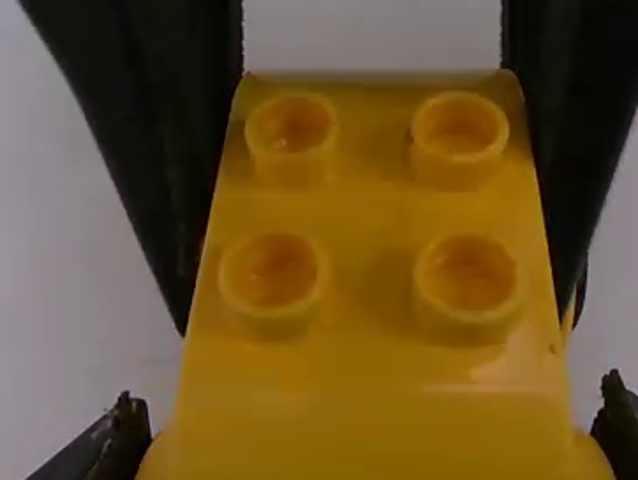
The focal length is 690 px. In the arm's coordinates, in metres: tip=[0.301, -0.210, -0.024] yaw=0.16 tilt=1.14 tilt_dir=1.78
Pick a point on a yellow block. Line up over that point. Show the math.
Yellow block: at (365, 447)
Where the gripper would land: (355, 438)
Gap right in the picture: about 0.005 m
Gap up in the picture: about -0.014 m
Picture right, in the arm's axes = (cos(yaw), sin(yaw)) = (cos(0.16), sin(0.16)) = (0.987, 0.159)
Picture up, in the arm's axes = (-sin(yaw), cos(yaw)) = (-0.159, 0.987)
Move = gap right * picture right + gap up * picture up = 0.005 * (0.987, 0.159) + (-0.014) * (-0.159, 0.987) = (0.007, -0.013) m
New position = tip + move = (0.301, -0.210) + (0.007, -0.013) = (0.308, -0.223) m
Length of the move = sqrt(0.007^2 + (-0.013)^2) = 0.015 m
Lined up before moving (within 0.02 m)? 0.015 < 0.02, so yes
